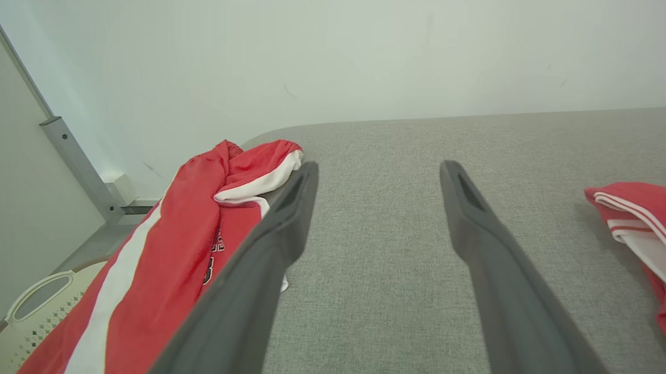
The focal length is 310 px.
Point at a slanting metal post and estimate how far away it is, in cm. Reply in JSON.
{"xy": [53, 126], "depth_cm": 70.7}
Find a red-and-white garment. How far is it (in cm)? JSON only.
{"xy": [114, 332], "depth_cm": 22.2}
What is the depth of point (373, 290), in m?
0.238
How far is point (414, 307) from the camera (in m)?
0.224
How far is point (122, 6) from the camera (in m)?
0.645
